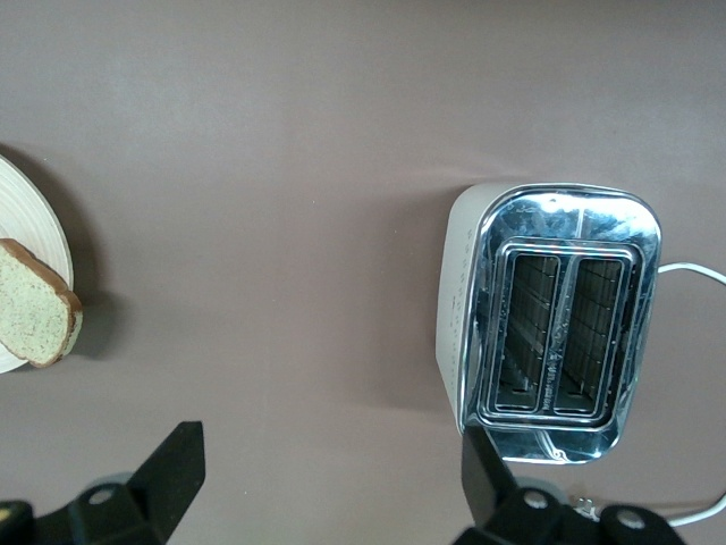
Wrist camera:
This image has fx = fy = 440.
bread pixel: (35, 318)
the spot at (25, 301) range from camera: 20 inches.
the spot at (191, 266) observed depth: 22 inches.
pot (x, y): Not in frame.
